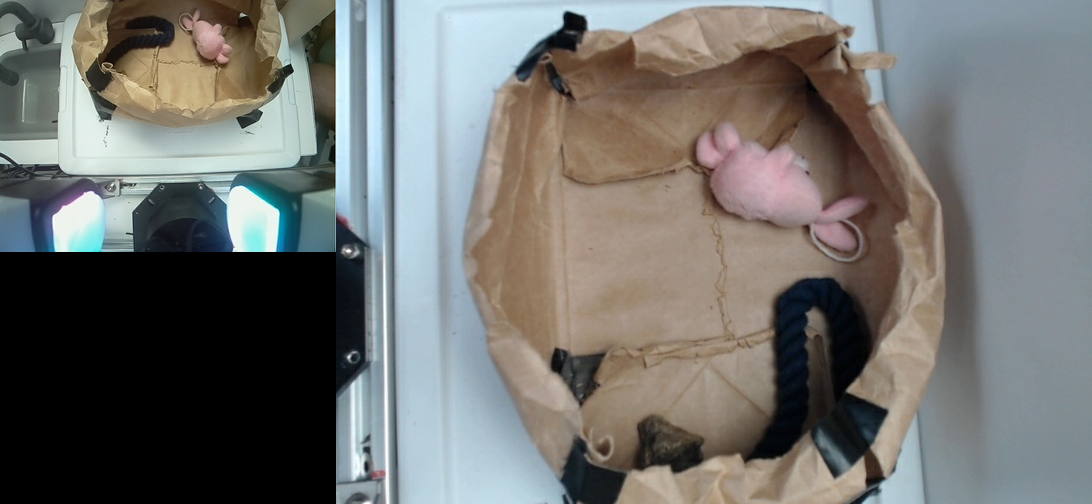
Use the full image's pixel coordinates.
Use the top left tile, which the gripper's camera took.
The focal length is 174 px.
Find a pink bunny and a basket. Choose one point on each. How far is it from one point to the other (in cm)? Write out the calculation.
Pink bunny: pixel (211, 41), depth ≈ 25.9 cm
Basket: pixel (158, 105), depth ≈ 16.1 cm
Gap in the image plane ≈ 13.7 cm
Depth gap = 25.9 − 16.1 = 9.8 cm
Straight-line distance = √(gap in the image plane² + depth gap²) = √(13.7² + 9.8²) = 16.8 cm
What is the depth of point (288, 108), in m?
0.291
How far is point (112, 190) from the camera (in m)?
0.272
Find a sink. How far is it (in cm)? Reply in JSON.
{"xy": [26, 100], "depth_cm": 33.5}
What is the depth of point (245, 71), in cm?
28.6
